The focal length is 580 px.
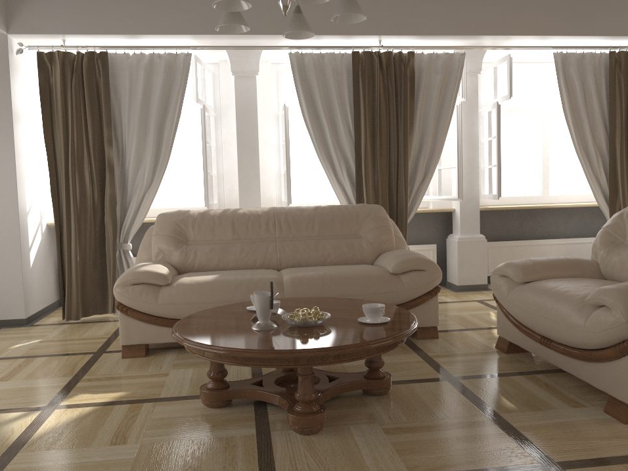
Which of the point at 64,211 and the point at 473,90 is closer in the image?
the point at 64,211

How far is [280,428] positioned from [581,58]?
457 cm

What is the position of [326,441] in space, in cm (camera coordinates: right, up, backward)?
(5, -82, -233)

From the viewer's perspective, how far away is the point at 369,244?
4292 millimetres

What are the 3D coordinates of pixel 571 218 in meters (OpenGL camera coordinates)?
(2.73, 0.18, -6.18)

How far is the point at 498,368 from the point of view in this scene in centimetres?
321

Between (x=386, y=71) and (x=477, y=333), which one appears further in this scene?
(x=386, y=71)

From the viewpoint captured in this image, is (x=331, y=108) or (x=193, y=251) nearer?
(x=193, y=251)

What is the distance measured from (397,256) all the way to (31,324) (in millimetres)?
3008

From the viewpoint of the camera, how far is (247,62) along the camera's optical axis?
17.3ft

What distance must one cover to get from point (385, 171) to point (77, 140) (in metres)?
2.60

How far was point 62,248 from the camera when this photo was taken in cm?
483

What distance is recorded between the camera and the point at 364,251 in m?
4.29

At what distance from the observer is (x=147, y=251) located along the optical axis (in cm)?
424

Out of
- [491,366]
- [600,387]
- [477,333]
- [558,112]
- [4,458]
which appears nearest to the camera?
[4,458]

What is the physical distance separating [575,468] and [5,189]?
4.38 meters

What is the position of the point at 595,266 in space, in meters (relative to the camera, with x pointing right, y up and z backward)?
(1.64, -0.18, -3.39)

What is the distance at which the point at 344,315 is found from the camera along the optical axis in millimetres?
2836

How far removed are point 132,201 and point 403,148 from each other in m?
2.36

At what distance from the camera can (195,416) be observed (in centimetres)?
264

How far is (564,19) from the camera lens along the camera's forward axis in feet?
16.7

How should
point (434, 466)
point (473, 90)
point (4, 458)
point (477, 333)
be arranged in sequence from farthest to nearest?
point (473, 90)
point (477, 333)
point (4, 458)
point (434, 466)

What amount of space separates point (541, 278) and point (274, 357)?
1.81 meters
